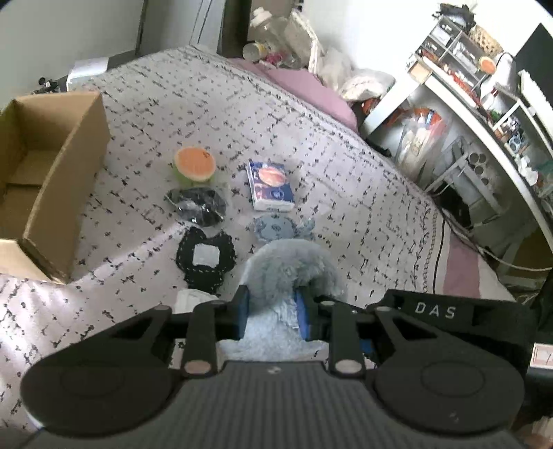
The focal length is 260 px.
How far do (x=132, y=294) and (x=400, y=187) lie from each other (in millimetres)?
490

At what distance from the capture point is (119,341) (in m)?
0.063

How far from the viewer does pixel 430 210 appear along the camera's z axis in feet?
1.583

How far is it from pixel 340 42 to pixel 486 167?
2.333 feet

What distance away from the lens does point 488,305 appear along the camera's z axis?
0.255 feet

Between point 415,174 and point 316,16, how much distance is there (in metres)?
0.713

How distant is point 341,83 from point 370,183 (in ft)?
1.262

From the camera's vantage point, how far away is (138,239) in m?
0.250

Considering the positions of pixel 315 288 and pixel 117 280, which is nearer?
pixel 315 288

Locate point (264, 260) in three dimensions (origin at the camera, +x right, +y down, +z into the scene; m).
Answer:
(-0.005, 0.017, 0.154)

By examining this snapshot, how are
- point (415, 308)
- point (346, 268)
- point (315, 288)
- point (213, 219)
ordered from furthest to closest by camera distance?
point (346, 268) → point (213, 219) → point (315, 288) → point (415, 308)

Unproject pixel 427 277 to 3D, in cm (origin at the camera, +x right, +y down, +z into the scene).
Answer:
(27.1, 8.2, 39.0)

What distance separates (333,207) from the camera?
368 millimetres

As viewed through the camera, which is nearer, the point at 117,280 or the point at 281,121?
the point at 117,280

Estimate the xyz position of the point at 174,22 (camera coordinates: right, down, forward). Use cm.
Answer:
(-52.4, -110.8, 95.1)

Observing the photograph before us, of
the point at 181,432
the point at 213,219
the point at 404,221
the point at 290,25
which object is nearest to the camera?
the point at 181,432

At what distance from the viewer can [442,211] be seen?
19.79 inches

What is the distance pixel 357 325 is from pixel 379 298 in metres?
0.257

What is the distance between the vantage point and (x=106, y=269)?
0.721ft

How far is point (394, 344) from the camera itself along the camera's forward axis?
66 millimetres

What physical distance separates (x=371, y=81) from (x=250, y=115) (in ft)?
1.330

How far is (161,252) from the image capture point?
0.248 meters
